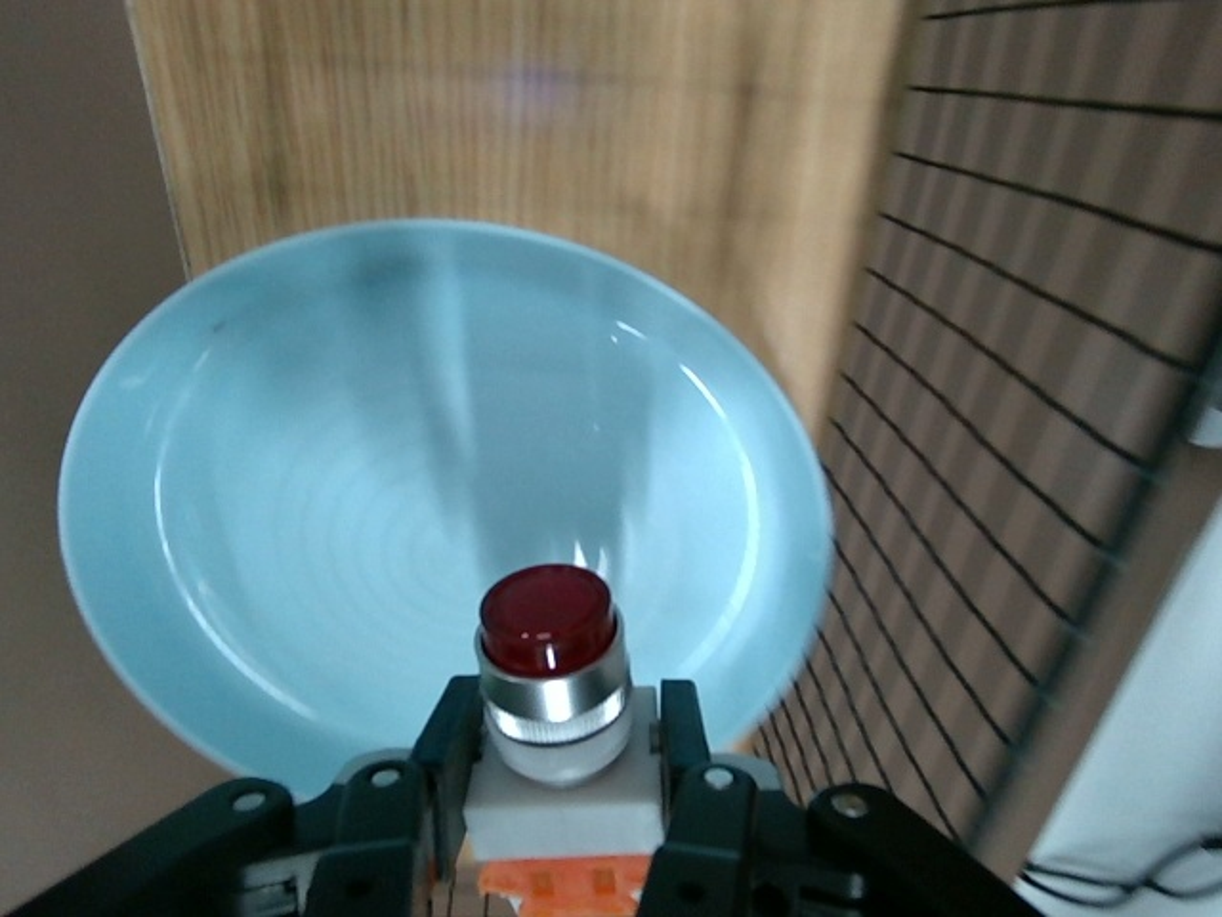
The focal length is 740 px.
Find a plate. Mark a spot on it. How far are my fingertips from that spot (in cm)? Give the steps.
Where the fingertips would meet: at (570, 747), depth ≈ 16.4 cm
Plate: at (344, 478), depth ≈ 19.1 cm
Forward = object depth − fingertip depth = 19.1 − 16.4 = 2.7 cm
Right of the fingertips ≈ -6.0 cm
Down from the fingertips ≈ -5.9 cm
Straight-line distance = √(forward² + right² + down²) = √(2.7² + (-6.0)² + (-5.9)²) = 8.8 cm
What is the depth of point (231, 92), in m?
0.15
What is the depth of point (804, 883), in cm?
10.4
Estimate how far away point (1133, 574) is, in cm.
10.2
